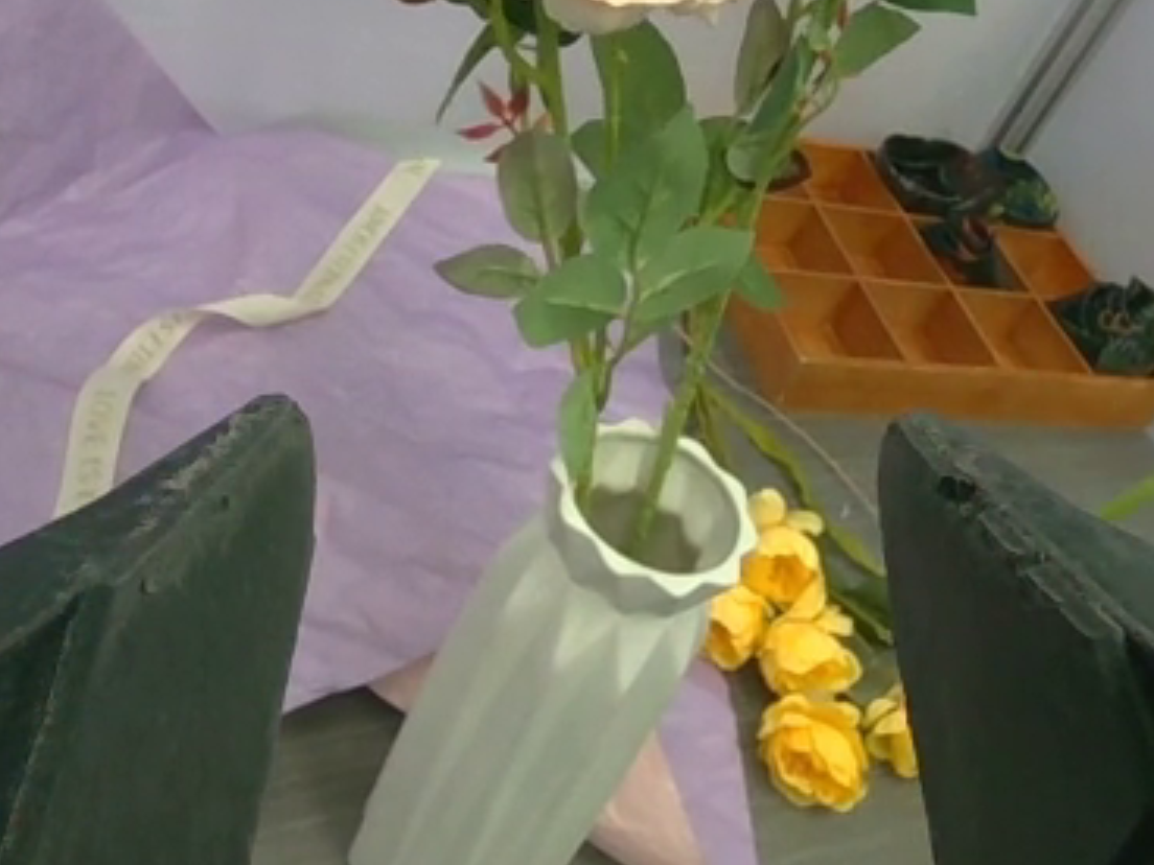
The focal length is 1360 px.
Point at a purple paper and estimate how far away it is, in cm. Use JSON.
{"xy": [7, 205], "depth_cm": 75.1}
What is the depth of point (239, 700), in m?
0.119
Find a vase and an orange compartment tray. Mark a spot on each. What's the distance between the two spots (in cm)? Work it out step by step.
Vase: pixel (578, 628), depth ≈ 42.5 cm
Orange compartment tray: pixel (882, 343), depth ≈ 92.8 cm
Gap in the image plane ≈ 20.5 cm
Depth gap = 92.8 - 42.5 = 50.3 cm
Distance = √(gap in the image plane² + depth gap²) = √(20.5² + 50.3²) = 54.3 cm
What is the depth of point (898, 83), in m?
1.097
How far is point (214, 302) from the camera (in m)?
0.764
